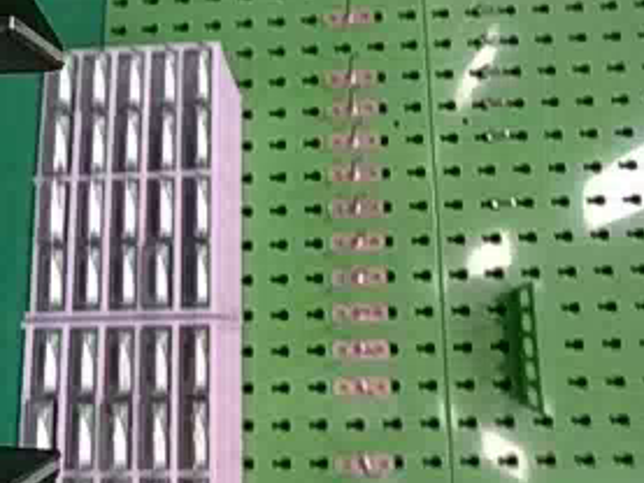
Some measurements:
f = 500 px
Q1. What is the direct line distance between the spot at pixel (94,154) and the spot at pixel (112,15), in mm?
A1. 335

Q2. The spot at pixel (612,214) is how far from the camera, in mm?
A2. 708

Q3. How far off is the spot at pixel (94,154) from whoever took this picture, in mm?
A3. 581

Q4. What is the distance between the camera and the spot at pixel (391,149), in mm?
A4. 735

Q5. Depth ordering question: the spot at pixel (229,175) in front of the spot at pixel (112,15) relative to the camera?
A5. yep

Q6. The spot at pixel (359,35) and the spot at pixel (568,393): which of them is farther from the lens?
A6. spot at pixel (359,35)

